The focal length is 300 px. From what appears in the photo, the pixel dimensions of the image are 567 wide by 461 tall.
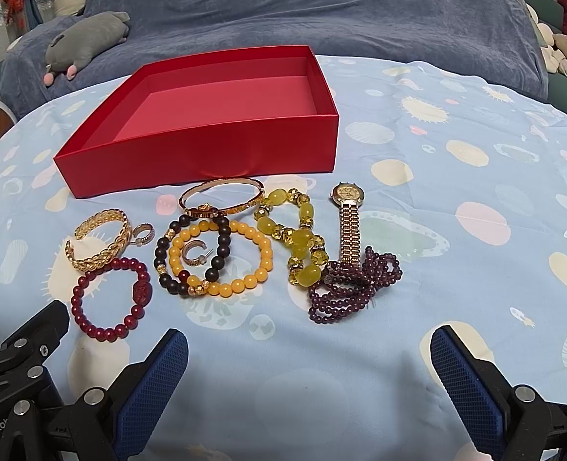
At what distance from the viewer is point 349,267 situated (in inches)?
6.44

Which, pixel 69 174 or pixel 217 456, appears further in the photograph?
pixel 69 174

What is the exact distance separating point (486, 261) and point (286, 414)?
159mm

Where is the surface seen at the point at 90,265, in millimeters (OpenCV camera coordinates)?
(-136, 22, 180)

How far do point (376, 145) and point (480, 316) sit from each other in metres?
0.177

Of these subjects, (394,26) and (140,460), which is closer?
(140,460)

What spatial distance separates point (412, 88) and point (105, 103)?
0.399 meters

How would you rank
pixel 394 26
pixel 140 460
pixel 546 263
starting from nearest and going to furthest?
pixel 140 460 → pixel 546 263 → pixel 394 26

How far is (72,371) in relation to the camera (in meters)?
0.133

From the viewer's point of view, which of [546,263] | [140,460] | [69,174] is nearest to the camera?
[140,460]

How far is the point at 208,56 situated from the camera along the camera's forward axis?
1.202ft

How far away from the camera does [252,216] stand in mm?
206

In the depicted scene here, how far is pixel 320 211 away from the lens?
0.680 feet

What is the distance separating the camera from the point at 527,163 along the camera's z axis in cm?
25.2

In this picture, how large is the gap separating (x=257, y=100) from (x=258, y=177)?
0.156 m

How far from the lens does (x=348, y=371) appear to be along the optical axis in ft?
0.433

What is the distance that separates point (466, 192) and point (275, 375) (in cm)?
20.5

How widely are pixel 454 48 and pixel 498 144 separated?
822 millimetres

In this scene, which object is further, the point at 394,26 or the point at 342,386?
the point at 394,26

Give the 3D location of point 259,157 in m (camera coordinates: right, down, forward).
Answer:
(-0.019, -0.055, 0.224)

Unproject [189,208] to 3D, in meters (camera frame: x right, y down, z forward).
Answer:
(-0.069, -0.017, 0.213)

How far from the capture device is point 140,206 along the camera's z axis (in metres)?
0.224

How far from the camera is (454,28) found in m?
0.904
